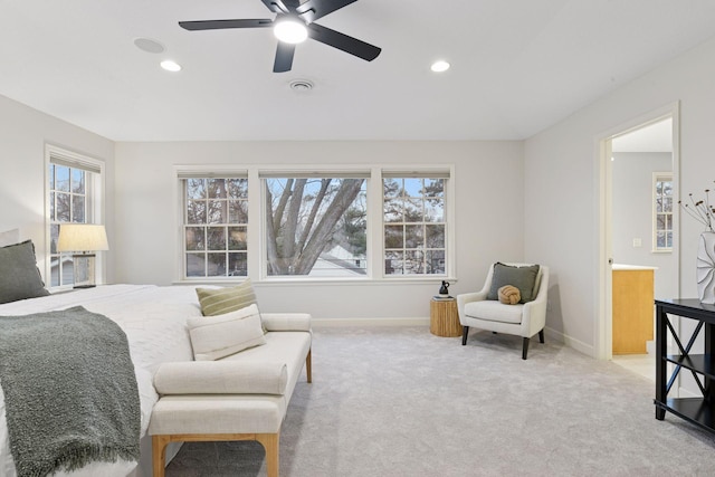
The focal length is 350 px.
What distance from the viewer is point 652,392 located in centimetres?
266

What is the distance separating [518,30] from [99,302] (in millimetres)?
3469

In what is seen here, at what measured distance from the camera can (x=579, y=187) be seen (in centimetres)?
364

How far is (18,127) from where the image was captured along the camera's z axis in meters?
3.23

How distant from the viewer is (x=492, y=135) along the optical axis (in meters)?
4.49

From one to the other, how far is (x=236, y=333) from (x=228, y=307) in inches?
10.7

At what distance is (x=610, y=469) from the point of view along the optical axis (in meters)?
1.79

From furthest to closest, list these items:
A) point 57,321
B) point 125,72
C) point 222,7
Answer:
point 125,72 > point 222,7 > point 57,321

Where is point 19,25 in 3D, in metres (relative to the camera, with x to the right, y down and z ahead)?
(-2.37, -1.50, 2.49)

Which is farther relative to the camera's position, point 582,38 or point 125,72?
point 125,72

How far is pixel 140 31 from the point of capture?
2602 mm

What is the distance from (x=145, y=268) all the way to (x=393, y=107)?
3.66m

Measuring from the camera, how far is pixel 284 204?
4777mm

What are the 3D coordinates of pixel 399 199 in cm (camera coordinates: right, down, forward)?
(56, -53, 478)

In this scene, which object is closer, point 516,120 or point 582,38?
point 582,38

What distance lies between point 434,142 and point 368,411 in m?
3.41

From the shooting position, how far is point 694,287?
8.07 feet

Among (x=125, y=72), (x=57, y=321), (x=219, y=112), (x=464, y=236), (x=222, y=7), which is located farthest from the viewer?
(x=464, y=236)

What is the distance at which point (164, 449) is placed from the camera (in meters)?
1.62

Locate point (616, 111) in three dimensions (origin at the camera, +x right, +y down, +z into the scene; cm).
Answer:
(228, -112, 313)

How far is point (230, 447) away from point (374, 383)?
1.20 meters

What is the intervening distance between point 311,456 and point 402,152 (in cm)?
365
